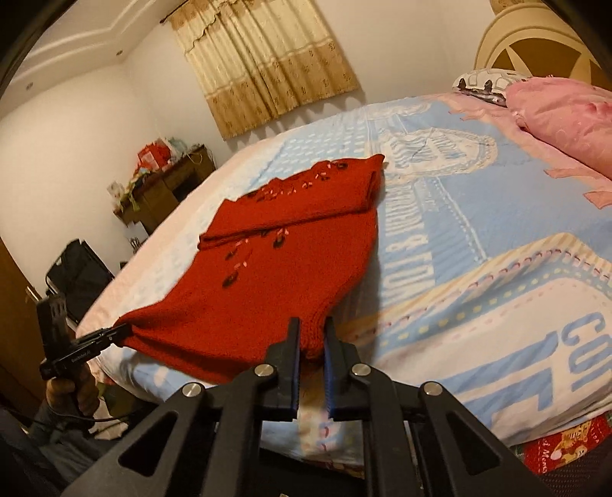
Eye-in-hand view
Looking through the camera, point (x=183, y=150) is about 2.354 metres away.
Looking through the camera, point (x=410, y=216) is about 0.272 metres away.
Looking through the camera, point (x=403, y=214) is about 0.283 metres away.
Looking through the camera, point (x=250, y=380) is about 0.073 metres away.
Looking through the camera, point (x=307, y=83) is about 1.732 metres away.
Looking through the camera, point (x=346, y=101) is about 1.847 metres away.
